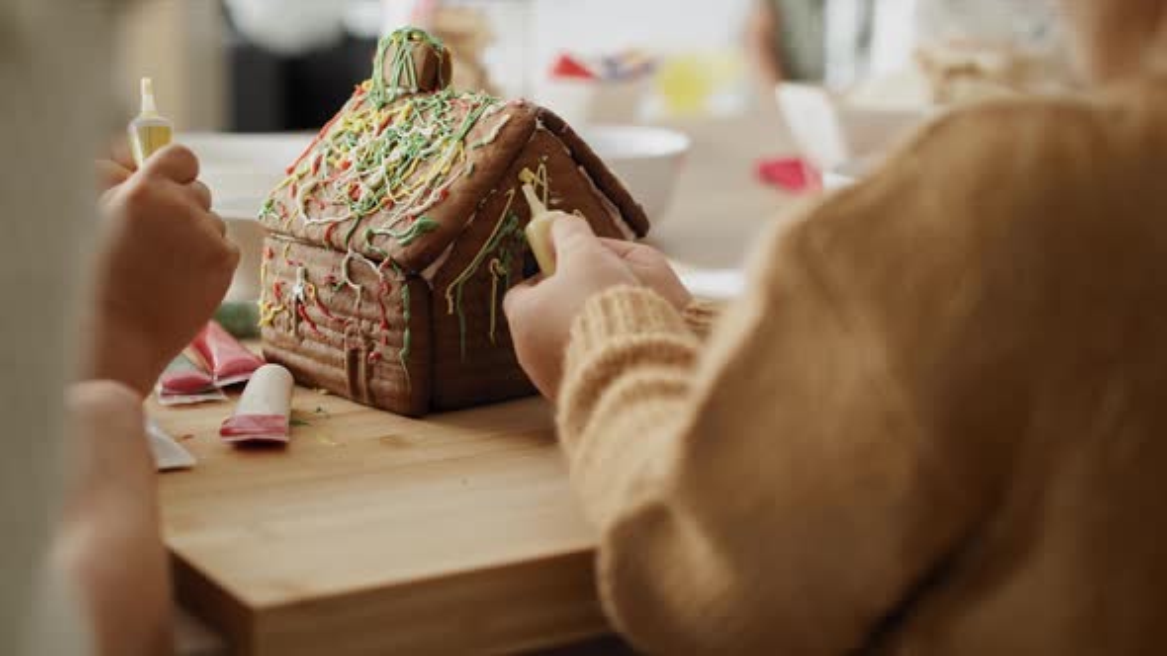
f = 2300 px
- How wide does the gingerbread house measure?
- 0.18 metres
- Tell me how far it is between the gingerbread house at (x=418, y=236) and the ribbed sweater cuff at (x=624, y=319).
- 0.17 metres
